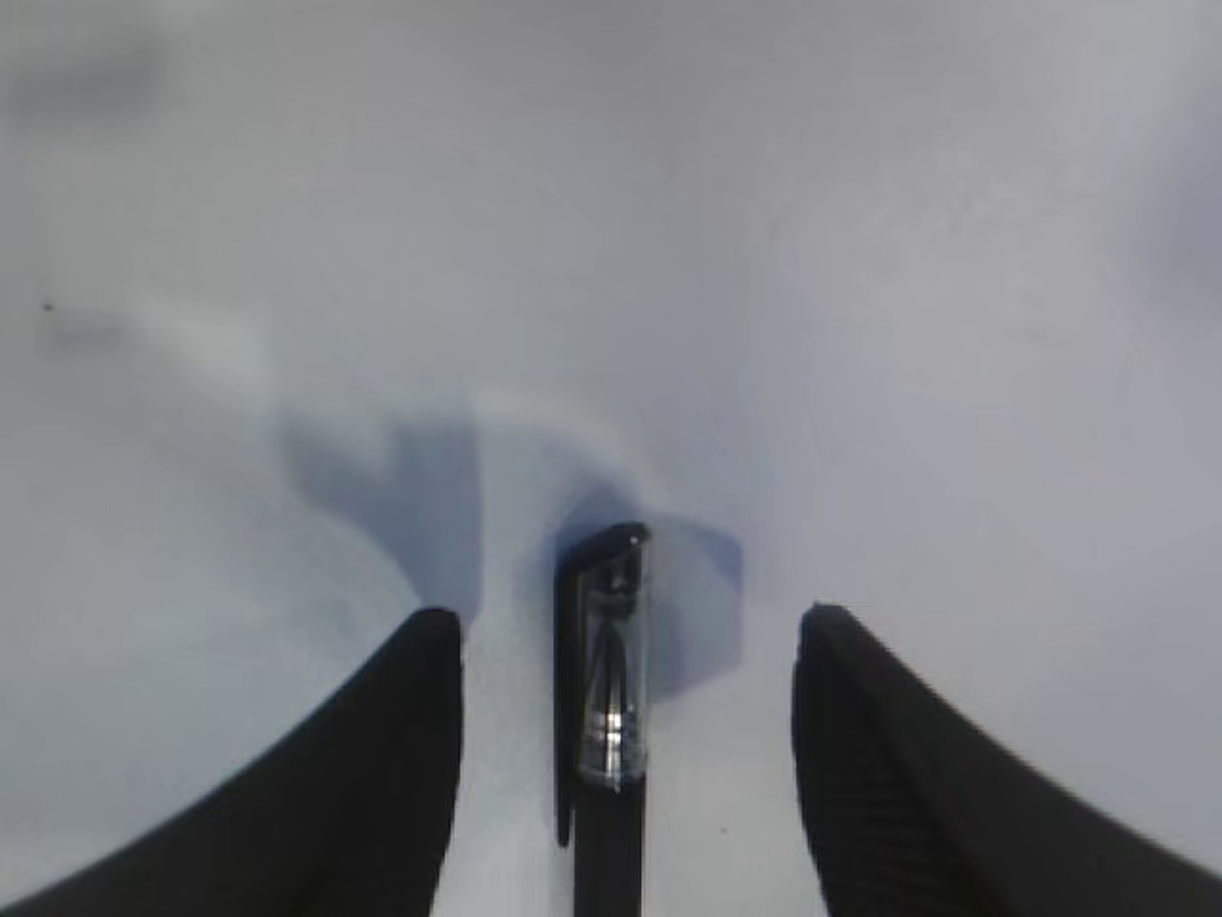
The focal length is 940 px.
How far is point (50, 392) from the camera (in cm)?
11.4
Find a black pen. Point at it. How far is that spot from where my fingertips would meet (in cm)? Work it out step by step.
Where the fingertips would meet: pixel (629, 674), depth ≈ 12.0 cm
Black pen: pixel (604, 572), depth ≈ 12.0 cm
Forward = object depth − fingertip depth = 12.0 − 12.0 = 0.0 cm
Right of the fingertips ≈ -0.3 cm
Down from the fingertips ≈ -1.3 cm
Straight-line distance = √(forward² + right² + down²) = √(0.0² + (-0.3)² + (-1.3)²) = 1.3 cm
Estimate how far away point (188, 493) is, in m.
0.119
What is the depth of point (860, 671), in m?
0.099
